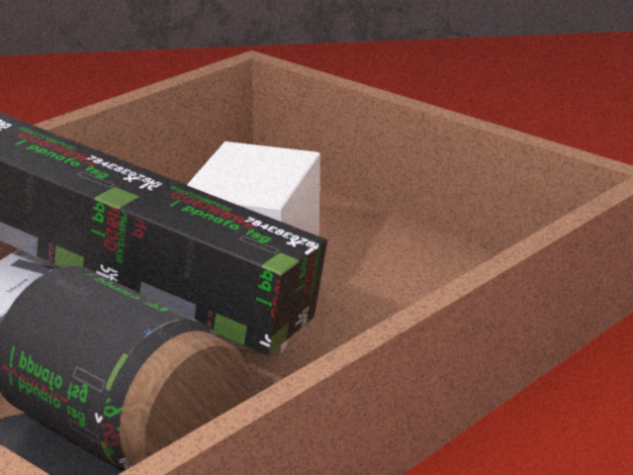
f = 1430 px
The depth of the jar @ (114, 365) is 587 mm.
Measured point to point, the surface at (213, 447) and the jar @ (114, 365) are 81 mm apart.
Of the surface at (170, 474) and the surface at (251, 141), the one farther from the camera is the surface at (251, 141).
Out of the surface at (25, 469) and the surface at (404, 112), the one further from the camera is the surface at (404, 112).
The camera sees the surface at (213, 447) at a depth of 524 mm.
